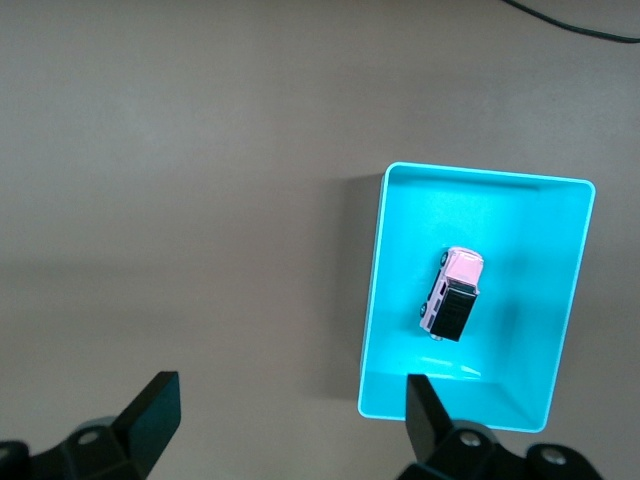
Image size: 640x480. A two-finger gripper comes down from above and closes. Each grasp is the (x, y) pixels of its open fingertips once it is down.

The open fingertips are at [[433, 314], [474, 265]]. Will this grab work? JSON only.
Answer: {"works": false, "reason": "too_narrow"}

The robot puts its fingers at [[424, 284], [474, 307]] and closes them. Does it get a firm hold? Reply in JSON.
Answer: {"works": true}

